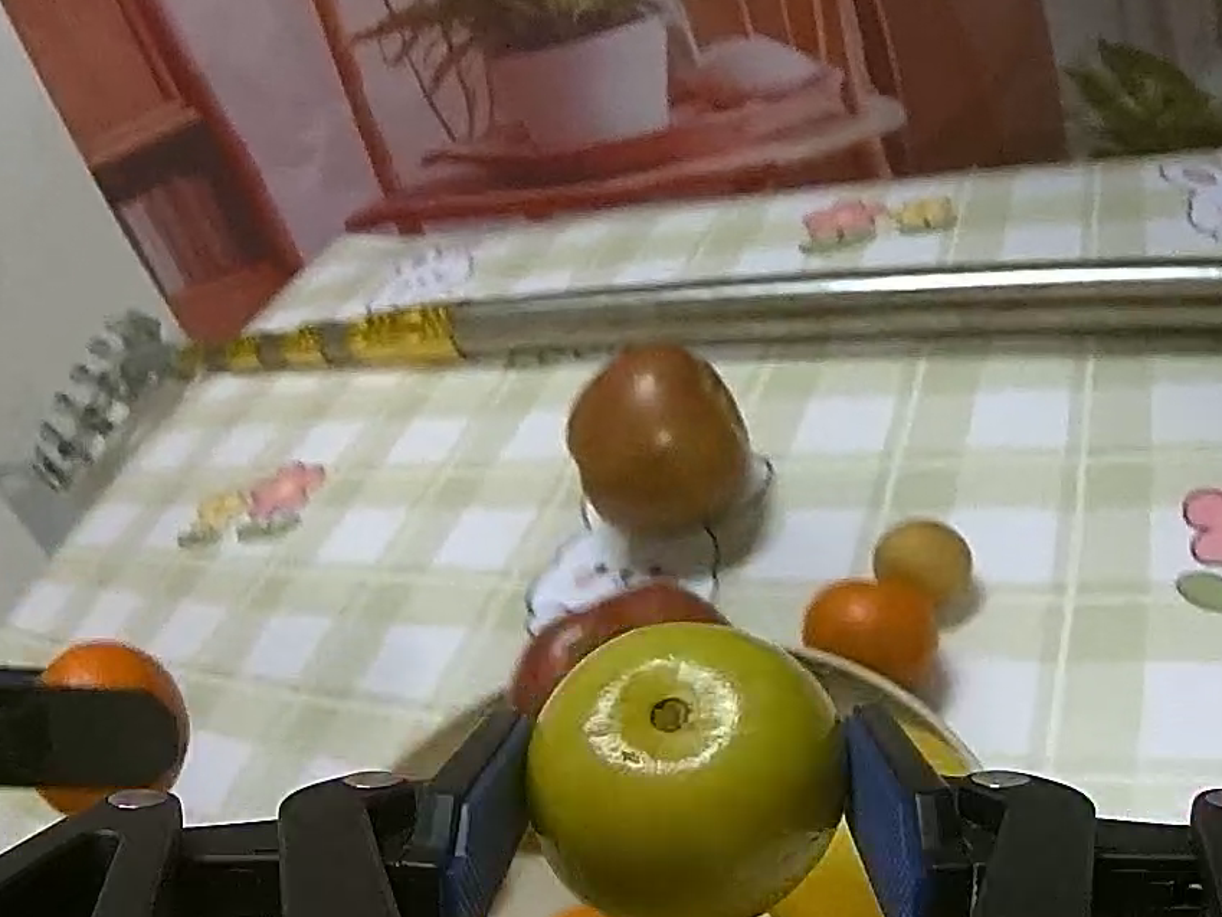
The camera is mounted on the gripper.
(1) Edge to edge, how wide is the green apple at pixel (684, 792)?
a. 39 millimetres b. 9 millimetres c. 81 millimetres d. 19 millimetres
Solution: a
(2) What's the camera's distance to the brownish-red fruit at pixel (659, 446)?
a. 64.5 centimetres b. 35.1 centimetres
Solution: b
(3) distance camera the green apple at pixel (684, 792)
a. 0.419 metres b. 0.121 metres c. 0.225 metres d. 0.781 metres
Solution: b
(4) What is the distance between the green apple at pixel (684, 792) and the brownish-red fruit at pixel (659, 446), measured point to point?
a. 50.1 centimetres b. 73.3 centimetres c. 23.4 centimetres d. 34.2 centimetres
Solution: c
